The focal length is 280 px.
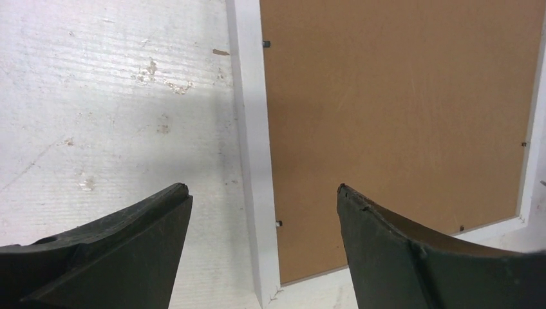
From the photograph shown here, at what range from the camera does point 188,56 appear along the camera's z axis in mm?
204

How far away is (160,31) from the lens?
0.638 ft

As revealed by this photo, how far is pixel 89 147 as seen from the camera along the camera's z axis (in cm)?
19.5

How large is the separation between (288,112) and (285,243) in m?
0.111

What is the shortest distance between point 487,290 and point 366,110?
20.4cm

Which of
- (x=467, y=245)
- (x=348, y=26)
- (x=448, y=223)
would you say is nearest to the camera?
(x=467, y=245)

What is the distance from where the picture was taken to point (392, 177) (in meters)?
0.260

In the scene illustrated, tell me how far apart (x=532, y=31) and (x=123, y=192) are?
1.358 feet

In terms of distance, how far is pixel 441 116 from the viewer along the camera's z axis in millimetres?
265

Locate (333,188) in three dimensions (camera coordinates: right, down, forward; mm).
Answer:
(54, 26, 242)

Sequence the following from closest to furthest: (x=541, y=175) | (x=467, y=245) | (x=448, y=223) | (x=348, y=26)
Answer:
(x=467, y=245) → (x=348, y=26) → (x=448, y=223) → (x=541, y=175)

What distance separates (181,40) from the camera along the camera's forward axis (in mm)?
200

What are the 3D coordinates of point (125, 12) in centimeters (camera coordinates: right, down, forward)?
(-9.8, -9.8, 18.6)

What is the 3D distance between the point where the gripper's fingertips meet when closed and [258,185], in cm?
6.8

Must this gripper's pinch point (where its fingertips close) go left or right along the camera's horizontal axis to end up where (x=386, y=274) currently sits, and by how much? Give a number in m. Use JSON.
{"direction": "right", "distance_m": 0.039}

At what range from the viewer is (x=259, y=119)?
0.208m

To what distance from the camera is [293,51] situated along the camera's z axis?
0.207 m

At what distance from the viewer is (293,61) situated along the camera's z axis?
208mm

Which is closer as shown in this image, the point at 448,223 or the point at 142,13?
the point at 142,13

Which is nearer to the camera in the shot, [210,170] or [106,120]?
[106,120]

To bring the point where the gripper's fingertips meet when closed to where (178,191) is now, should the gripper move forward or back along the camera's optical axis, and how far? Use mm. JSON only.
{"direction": "back", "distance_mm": 19}

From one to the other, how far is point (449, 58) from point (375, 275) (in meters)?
0.245

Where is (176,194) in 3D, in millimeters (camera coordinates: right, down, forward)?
(-44, 17, 128)

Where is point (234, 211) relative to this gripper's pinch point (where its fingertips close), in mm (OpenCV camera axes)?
(-27, 29, 90)

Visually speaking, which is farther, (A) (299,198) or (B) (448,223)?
(B) (448,223)

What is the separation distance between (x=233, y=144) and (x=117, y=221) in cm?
14.2

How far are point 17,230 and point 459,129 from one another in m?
0.382
